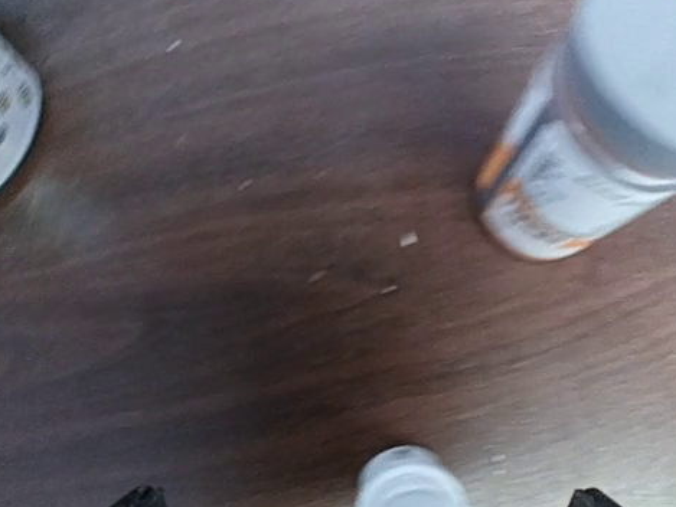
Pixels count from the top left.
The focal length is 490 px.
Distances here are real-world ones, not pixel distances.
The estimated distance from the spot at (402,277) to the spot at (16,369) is 18.0 centimeters.
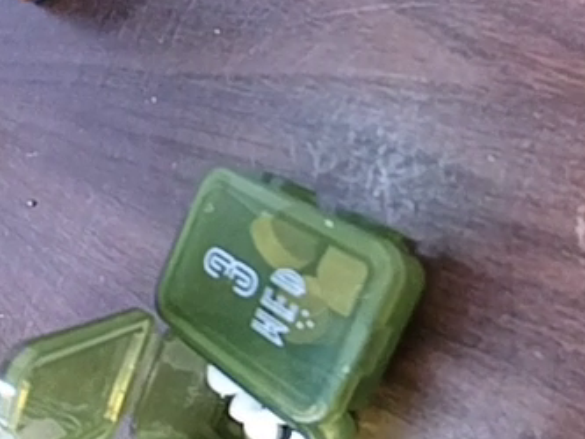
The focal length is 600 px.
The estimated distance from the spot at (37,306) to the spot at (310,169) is 10.8 centimeters.
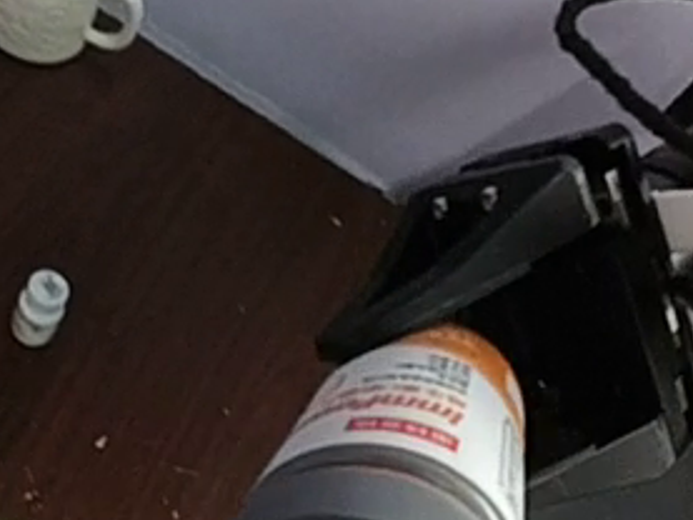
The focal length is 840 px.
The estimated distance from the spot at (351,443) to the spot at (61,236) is 48.5 centimeters.
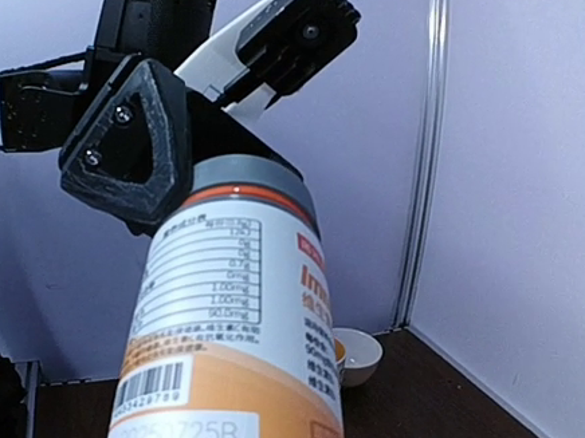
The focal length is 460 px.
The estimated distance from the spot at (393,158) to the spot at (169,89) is 72.4 centimeters.
